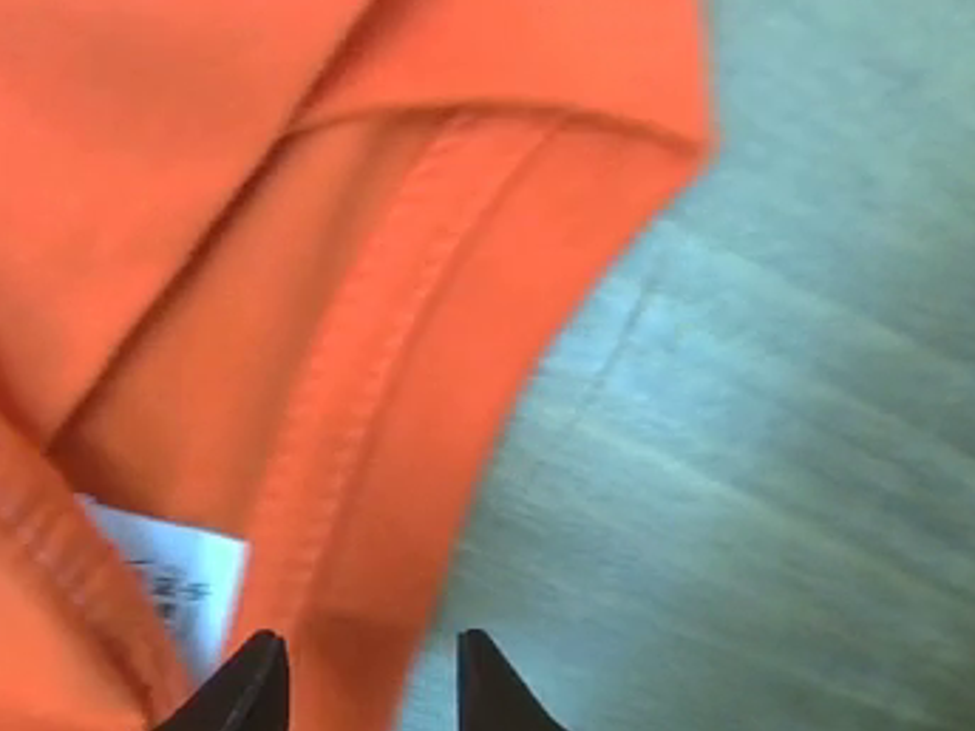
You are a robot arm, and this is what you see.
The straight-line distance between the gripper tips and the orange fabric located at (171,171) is 69 mm.
